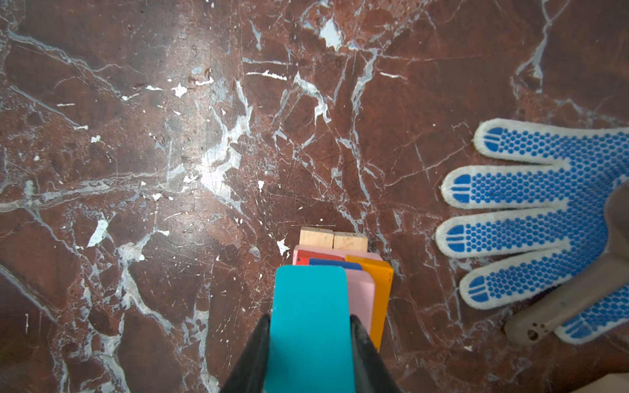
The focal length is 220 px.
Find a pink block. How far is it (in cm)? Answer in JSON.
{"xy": [361, 285], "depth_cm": 10.3}
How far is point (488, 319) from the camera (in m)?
0.174
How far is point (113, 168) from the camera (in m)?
0.184
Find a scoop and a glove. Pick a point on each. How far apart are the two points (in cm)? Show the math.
Scoop: at (568, 298), depth ≈ 15.9 cm
Glove: at (558, 193), depth ≈ 15.9 cm
Gap in the image plane ≈ 7.1 cm
Depth gap = 15.9 − 15.9 = 0.0 cm
Total distance = √(gap in the image plane² + depth gap²) = √(7.1² + 0.0²) = 7.1 cm
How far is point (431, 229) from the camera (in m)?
0.172
